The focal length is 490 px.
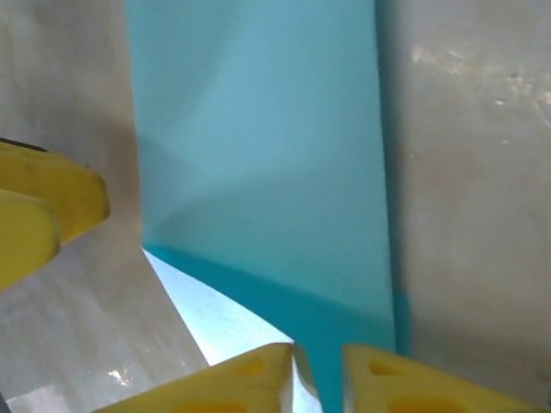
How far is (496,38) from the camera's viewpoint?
0.269ft

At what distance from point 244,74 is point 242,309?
6.4cm

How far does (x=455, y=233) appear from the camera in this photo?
0.305ft

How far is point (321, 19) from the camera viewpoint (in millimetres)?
107

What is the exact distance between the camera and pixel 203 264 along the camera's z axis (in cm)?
15.0

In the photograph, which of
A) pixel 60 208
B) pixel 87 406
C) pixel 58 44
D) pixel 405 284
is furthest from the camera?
pixel 87 406

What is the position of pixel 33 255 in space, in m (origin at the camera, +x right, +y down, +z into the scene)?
(-0.058, 0.012, 0.123)

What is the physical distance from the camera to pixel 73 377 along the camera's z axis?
23.4 cm

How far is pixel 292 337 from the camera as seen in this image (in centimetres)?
12.7

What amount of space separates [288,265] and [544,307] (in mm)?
60

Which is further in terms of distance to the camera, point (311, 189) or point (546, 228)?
point (311, 189)

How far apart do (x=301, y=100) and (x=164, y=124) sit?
5.8 cm

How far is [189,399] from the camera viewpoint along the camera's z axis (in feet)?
0.24

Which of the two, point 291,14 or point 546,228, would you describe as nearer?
point 546,228

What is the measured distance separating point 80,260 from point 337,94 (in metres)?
0.15

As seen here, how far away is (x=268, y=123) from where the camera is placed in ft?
0.40

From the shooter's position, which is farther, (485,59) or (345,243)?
(345,243)

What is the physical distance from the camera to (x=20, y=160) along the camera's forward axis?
16.3 cm

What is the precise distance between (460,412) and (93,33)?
17.2 cm

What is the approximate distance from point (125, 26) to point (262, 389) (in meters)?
0.14

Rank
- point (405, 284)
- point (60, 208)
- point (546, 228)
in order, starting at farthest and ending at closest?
point (60, 208), point (405, 284), point (546, 228)

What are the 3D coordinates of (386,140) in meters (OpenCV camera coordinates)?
(0.023, -0.014, 0.101)

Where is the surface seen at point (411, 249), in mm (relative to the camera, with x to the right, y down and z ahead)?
(28, 9, 101)
